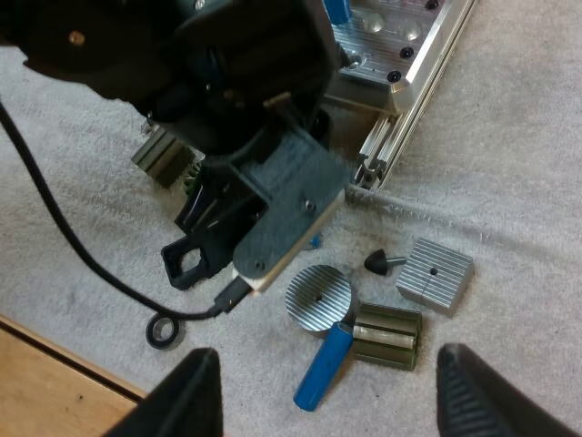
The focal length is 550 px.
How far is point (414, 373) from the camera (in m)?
0.382
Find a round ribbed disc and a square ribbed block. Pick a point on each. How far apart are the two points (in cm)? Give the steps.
Round ribbed disc: pixel (318, 299), depth ≈ 39.1 cm
Square ribbed block: pixel (433, 279), depth ≈ 37.3 cm
Offset in the image plane ≈ 7.8 cm
Depth offset = 39.1 - 37.3 = 1.8 cm
Straight-line distance = √(offset in the image plane² + depth offset²) = √(7.8² + 1.8²) = 8.0 cm
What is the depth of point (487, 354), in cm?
37.3
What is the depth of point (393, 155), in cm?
42.8
